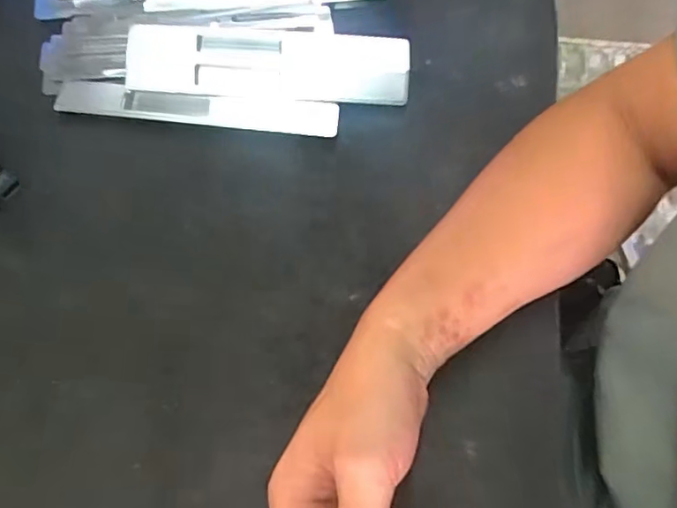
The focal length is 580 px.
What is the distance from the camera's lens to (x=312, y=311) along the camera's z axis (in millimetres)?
383

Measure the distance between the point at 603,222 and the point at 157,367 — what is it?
288 millimetres

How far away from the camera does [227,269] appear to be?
0.391 meters

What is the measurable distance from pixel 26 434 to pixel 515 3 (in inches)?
19.03

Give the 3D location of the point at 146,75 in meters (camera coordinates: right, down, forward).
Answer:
(-0.144, -0.133, 0.412)

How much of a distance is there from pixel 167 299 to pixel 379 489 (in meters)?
0.193

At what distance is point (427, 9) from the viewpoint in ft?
1.499

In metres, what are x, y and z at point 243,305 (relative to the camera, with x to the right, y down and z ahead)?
(-0.065, 0.033, 0.384)

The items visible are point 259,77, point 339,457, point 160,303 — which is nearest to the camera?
point 339,457

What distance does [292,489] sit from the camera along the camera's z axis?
0.945 ft

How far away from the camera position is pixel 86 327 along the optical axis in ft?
1.214

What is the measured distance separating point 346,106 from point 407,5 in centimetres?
10.4

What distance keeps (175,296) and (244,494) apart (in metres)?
0.131

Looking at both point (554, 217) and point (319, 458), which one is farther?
point (554, 217)

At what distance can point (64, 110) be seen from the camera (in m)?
0.409

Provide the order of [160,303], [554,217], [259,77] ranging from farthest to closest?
[259,77] > [160,303] > [554,217]

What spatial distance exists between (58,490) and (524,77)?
432mm

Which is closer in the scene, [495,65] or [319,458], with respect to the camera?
[319,458]

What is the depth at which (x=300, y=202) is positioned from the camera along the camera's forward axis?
15.94 inches

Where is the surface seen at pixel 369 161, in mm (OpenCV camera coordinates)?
(21, -68, 416)

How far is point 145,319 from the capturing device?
1.236 ft

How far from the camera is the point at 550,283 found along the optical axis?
1.189ft

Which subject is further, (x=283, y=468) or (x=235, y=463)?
(x=235, y=463)
